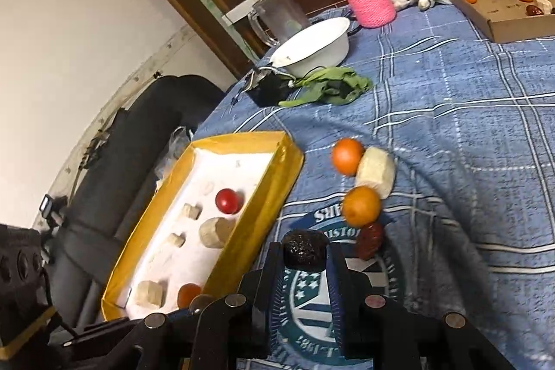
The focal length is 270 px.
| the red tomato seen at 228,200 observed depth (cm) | 30 |
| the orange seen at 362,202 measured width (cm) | 3 |
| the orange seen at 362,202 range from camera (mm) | 196 |
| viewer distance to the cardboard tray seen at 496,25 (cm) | 21 |
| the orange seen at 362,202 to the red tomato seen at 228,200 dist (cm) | 17 |
